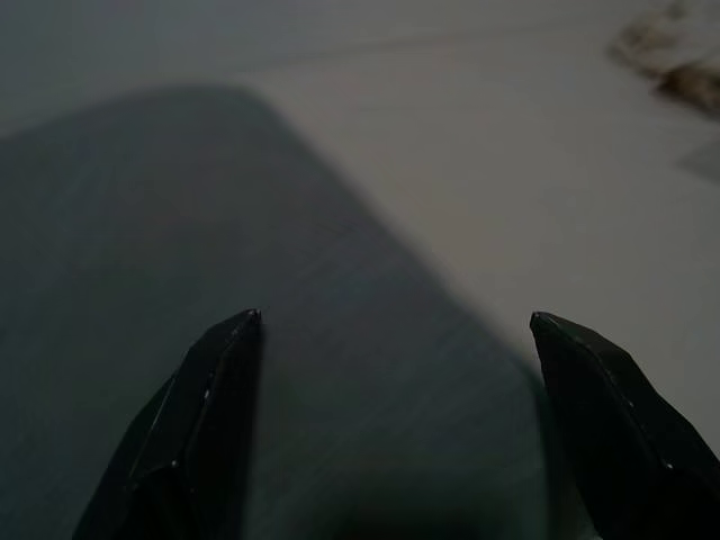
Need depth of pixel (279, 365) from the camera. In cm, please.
That's 10.7 cm.
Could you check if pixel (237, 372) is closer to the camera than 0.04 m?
No.
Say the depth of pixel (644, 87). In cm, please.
I'd say 50.1 cm.
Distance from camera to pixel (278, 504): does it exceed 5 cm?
Yes.
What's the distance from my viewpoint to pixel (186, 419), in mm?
73 mm.
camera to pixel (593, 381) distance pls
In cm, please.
About 8.2 cm.
